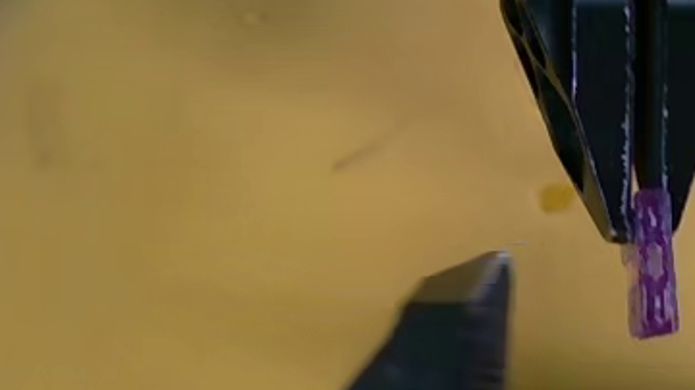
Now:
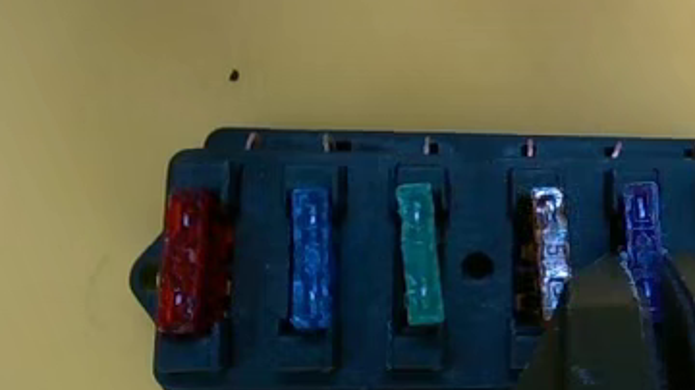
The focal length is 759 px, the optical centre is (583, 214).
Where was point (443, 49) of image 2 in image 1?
[578, 344]
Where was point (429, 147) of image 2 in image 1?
out of view
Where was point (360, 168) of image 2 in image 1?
out of view
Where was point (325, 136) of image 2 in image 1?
out of view
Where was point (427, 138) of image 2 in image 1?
out of view
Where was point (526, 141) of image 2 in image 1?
out of view
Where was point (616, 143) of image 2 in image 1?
out of view
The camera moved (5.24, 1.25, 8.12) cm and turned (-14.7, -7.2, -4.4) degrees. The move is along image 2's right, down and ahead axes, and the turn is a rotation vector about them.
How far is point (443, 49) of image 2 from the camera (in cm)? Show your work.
In image 1: (578, 344)
Lens distortion: small
With the camera's turn undone = (578, 344) rotated by (14.7, 7.2, 4.4) degrees = (671, 151)
Parallax in x = 671 - 443 = 228 px
Pixels from centre = 671 - 583 = 88 px
Depth = (focal length × move right - pixels from centre × move ahead) / parallax = (759 × 5.24 - 88 × 8.12) / 228 = (3977.16 - 714.56) / 228 = 3262.6 / 228 = 14.3 cm
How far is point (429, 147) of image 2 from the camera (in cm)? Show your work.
In image 1: out of view, so can't triangulate
Depth ≈ 12.1 cm
